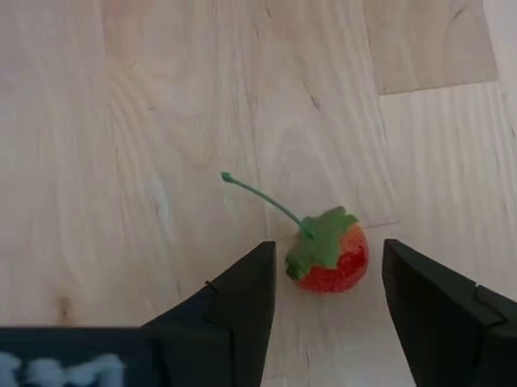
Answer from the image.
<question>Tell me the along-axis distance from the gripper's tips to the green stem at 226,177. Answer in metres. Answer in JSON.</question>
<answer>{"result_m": 0.015}</answer>
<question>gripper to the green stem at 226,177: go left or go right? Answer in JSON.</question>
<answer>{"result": "left"}</answer>
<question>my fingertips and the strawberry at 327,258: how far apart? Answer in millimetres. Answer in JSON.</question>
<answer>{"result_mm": 3}</answer>
